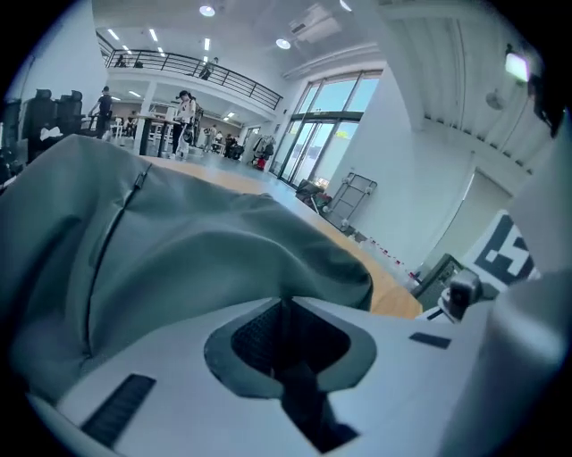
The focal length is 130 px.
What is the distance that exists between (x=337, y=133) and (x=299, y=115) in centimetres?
195.0

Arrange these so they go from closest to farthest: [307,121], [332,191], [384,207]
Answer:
[384,207]
[332,191]
[307,121]

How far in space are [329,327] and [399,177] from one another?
2687 millimetres

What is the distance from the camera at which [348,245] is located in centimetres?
46.7

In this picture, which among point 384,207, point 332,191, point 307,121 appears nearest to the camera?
point 384,207

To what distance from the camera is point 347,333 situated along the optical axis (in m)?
0.052

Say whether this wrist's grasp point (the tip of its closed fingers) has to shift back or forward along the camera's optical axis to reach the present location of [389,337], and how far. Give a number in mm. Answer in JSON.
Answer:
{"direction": "back", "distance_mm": 70}

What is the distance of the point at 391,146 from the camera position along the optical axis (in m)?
1.785

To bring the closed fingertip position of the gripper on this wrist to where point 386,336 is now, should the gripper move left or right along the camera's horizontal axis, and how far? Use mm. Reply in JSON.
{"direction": "right", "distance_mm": 37}

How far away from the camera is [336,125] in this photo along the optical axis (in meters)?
2.856

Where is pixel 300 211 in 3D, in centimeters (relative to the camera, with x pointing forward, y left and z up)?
(57.6, -7.2, 8.2)

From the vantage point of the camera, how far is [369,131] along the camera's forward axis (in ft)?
6.711

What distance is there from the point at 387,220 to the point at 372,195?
0.517m

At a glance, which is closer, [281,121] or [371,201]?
[371,201]

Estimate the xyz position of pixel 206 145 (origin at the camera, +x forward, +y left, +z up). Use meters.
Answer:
(4.347, 3.047, 3.363)

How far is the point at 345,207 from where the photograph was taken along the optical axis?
2451 mm

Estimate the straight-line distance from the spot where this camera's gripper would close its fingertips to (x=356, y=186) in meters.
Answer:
2.725

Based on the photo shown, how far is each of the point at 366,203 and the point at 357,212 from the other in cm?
24.3

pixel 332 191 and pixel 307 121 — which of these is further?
pixel 307 121

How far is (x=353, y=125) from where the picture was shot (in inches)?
100.80

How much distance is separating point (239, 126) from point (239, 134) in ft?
1.185

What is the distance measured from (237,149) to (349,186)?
4828 mm

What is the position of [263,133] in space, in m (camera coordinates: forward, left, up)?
(4.966, 0.895, 4.129)

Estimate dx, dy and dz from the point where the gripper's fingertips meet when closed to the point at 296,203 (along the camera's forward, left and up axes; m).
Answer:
(0.552, -0.052, 0.189)

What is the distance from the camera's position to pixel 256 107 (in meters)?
4.030

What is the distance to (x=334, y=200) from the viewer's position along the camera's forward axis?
8.650 feet

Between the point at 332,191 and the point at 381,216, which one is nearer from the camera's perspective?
the point at 381,216
